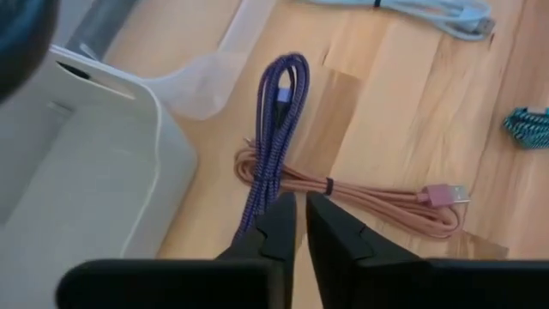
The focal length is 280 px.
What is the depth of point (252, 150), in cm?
21.7
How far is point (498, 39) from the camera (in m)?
0.224
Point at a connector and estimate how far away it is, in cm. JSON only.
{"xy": [444, 194], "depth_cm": 19.9}
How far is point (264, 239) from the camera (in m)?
0.067
